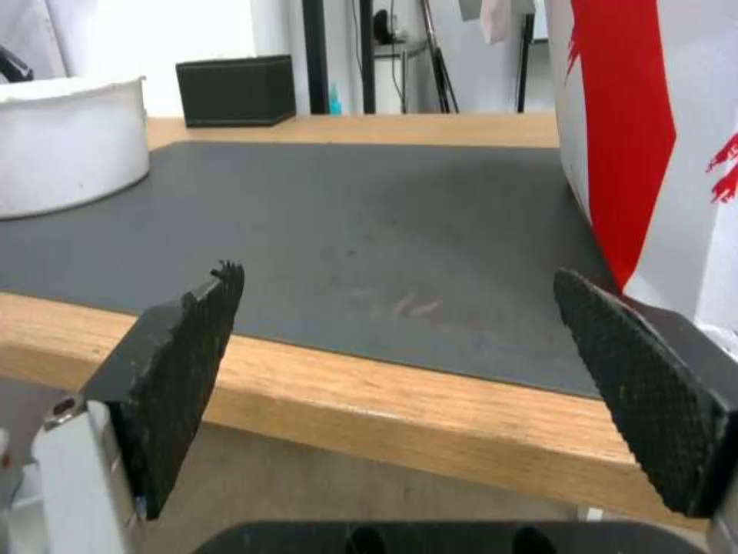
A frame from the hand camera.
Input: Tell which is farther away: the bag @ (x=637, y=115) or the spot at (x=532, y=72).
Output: The spot at (x=532, y=72) is more distant.
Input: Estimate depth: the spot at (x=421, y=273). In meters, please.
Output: That's 0.270 m.
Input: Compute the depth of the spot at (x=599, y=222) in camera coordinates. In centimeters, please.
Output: Depth: 21.3 cm.
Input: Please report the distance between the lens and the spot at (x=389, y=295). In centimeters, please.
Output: About 25.2 cm.
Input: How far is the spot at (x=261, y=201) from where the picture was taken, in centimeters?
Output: I'd say 40.0 cm.
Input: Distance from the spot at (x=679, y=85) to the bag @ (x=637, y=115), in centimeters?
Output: They're about 1.9 cm apart.
